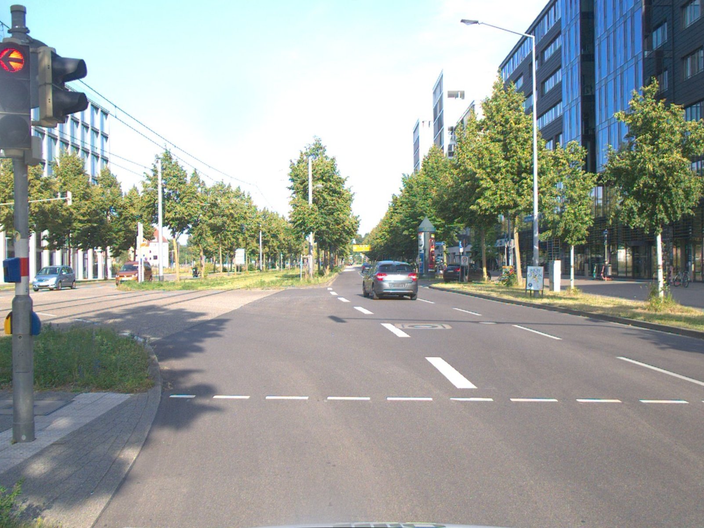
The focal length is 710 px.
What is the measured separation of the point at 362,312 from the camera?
2113cm

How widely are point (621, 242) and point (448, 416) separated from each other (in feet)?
177

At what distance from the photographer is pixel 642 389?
865 centimetres

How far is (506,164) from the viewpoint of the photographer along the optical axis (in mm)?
36764

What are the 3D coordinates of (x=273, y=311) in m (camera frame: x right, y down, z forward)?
(-2.33, 1.36, 21.28)

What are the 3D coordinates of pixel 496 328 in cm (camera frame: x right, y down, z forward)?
(336, 142, 1649)

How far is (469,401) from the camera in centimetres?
774

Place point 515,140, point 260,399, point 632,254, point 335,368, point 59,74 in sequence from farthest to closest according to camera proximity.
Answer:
point 632,254 → point 515,140 → point 335,368 → point 260,399 → point 59,74

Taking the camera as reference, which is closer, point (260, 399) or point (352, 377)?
point (260, 399)

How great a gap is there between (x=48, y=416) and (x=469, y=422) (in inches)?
164

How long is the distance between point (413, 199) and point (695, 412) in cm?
5971

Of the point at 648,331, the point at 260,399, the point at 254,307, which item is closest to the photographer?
the point at 260,399

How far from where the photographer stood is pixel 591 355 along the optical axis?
1181cm

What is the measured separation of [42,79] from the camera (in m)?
5.88

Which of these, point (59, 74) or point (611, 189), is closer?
point (59, 74)

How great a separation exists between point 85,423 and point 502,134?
33.8 metres

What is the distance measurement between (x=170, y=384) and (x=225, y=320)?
9455mm

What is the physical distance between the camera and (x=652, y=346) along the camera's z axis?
13.2m

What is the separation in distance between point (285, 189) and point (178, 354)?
48.4 meters

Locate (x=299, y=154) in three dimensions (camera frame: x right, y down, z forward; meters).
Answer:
(-4.27, -8.51, 57.83)

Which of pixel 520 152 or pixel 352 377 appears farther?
pixel 520 152

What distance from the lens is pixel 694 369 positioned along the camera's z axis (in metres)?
10.3

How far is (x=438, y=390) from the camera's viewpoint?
8.45m
